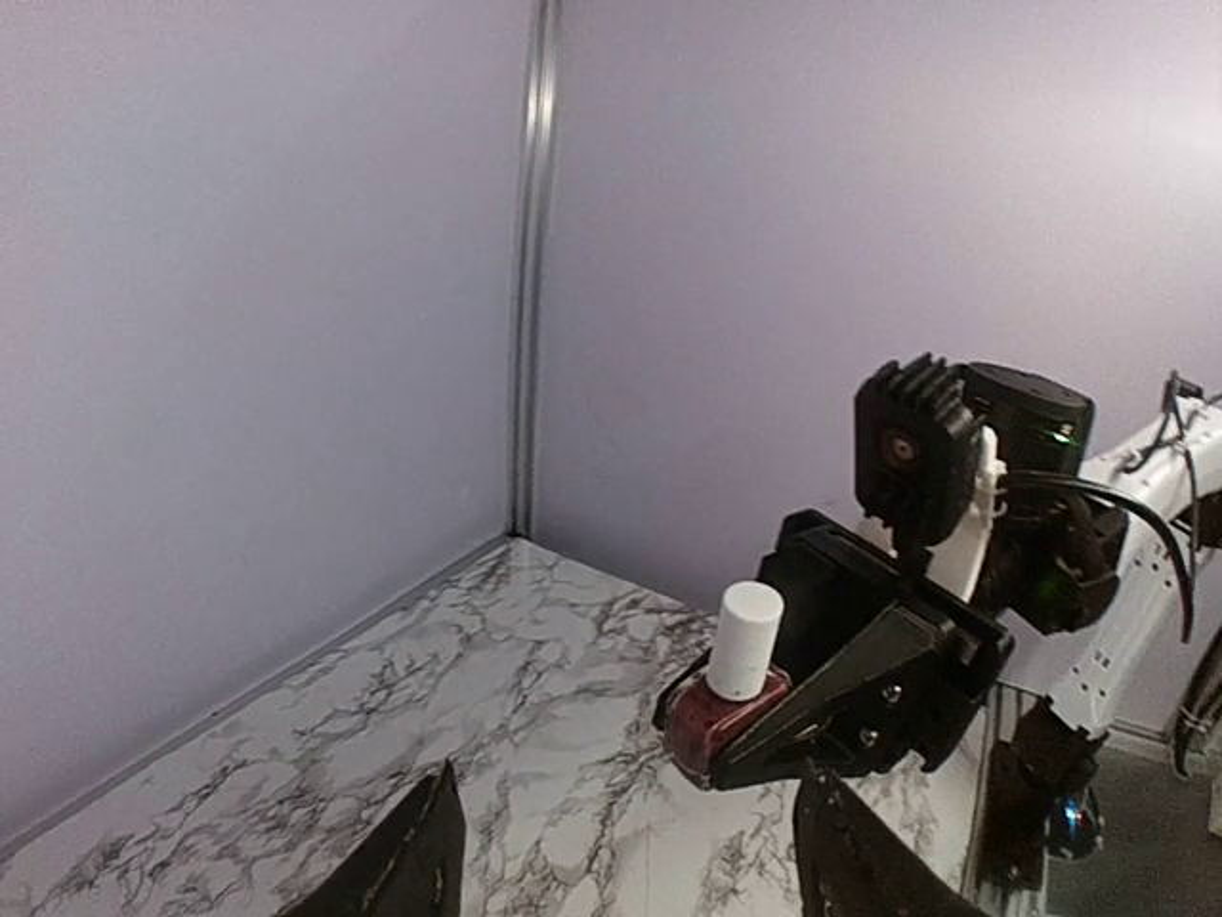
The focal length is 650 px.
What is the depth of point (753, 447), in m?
0.79
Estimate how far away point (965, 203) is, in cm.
56.9
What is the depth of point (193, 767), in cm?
49.1
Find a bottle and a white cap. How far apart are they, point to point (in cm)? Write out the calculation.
Bottle: pixel (722, 698), depth ≈ 17.0 cm
White cap: pixel (753, 606), depth ≈ 15.5 cm
Offset in the image plane ≈ 3.0 cm
Depth offset = 17.0 − 15.5 = 1.5 cm
Straight-line distance = √(offset in the image plane² + depth offset²) = √(3.0² + 1.5²) = 3.4 cm
